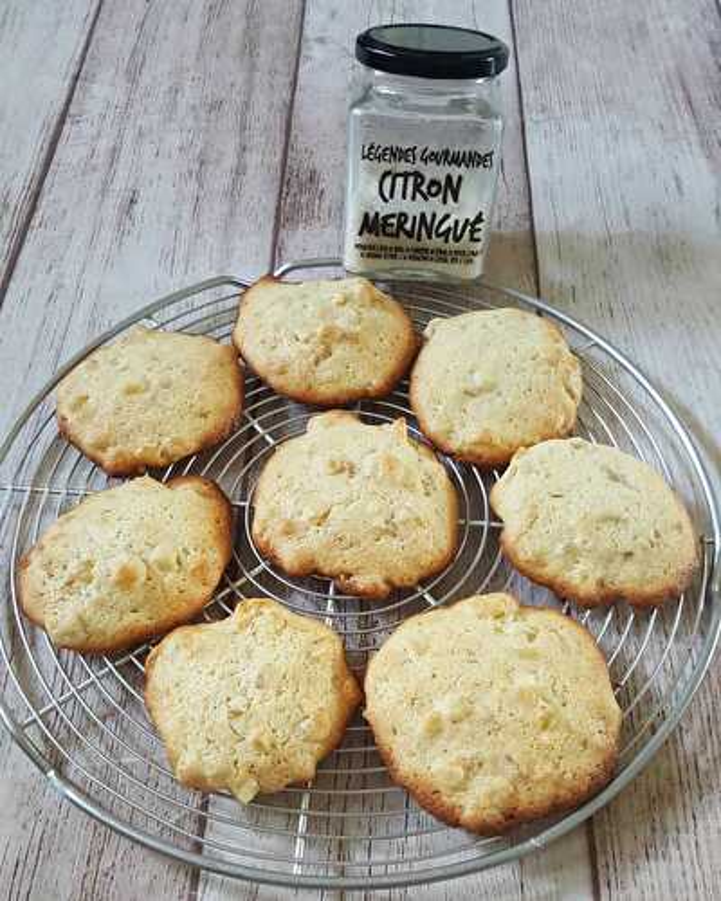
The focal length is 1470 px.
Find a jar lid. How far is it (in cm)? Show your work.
Pixel: (431, 51)
Endpoints: (355, 45), (507, 56)
Apparent span = √((507 - 355)² + (56 - 45)²) = 152 px
Actual span ≈ 6.0 cm
Distance from the camera = focal length · actual span / apparent span = 1470 · 6.0 / 152 = 58.0 cm
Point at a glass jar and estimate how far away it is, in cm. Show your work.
Pixel: (422, 152)
Endpoints: (411, 278), (435, 26)
Apparent span = √((435 - 411)² + (278 - 26)²) = 253 px
Actual span ≈ 10.5 cm
Distance from the camera = focal length · actual span / apparent span = 1470 · 10.5 / 253 = 61.0 cm
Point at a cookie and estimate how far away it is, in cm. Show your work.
Pixel: (492, 712)
Endpoints: (366, 674), (617, 750)
Apparent span = √((617 - 366)² + (750 - 674)²) = 262 px
Actual span ≈ 9.1 cm
Distance from the camera = focal length · actual span / apparent span = 1470 · 9.1 / 262 = 51.1 cm
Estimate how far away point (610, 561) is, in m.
0.55
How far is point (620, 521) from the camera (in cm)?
55.1
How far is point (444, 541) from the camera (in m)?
0.56
